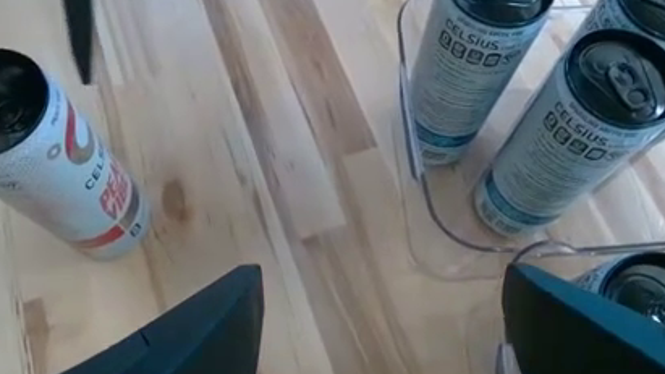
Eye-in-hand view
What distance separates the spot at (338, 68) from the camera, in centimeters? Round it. About 42 centimeters.
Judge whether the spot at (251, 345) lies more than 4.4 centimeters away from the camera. Yes.
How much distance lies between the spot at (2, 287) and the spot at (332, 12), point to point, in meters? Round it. About 0.32 meters.
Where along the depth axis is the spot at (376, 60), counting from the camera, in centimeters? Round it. About 43 centimeters.
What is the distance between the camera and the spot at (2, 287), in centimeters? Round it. About 35 centimeters.
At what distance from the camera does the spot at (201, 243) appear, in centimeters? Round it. About 36 centimeters.
